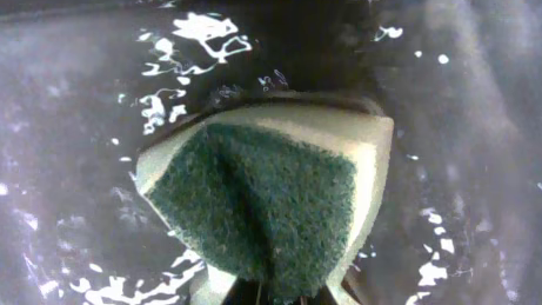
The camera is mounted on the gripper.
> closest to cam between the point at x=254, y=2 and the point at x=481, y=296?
the point at x=254, y=2
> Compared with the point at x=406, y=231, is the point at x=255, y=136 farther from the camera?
no
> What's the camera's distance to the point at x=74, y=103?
Depth: 3.7 inches.
